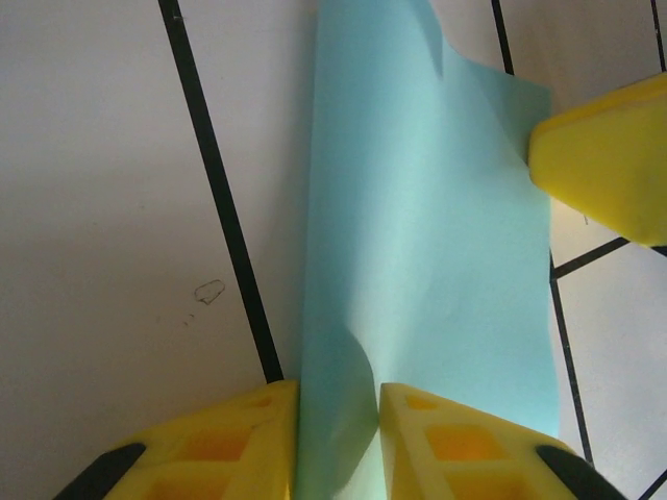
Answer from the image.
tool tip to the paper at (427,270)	4.1 centimeters
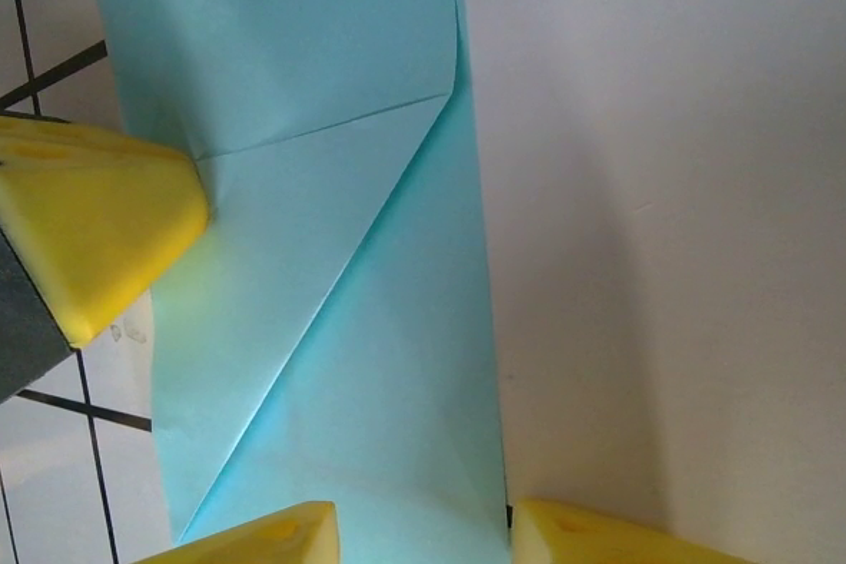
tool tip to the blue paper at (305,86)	8.1 centimeters
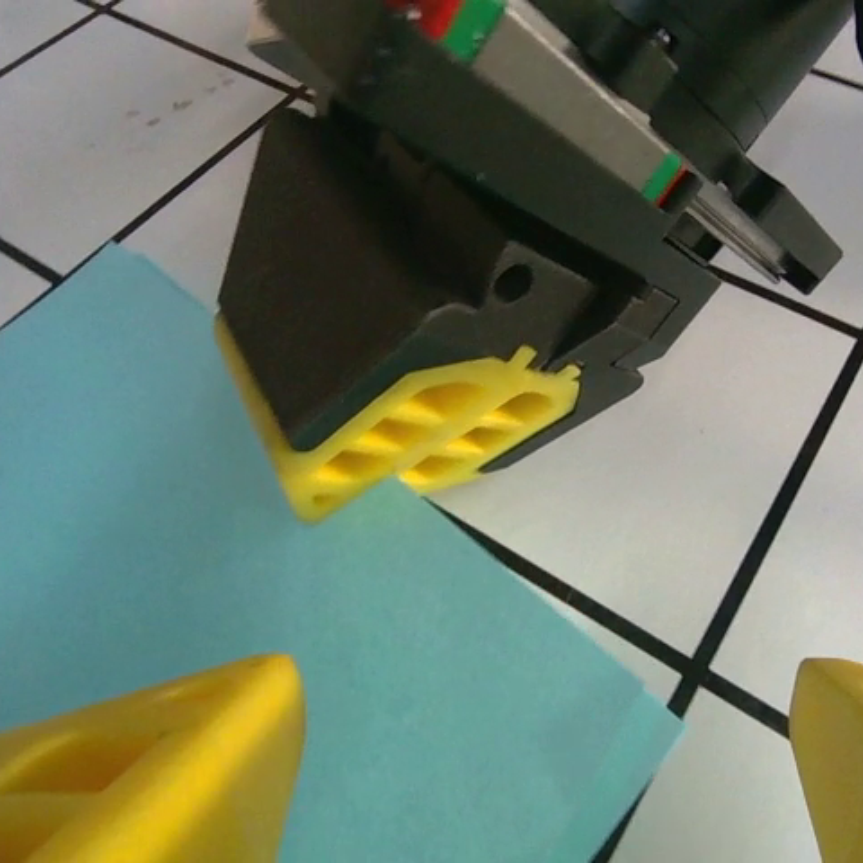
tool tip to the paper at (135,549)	11.5 centimeters
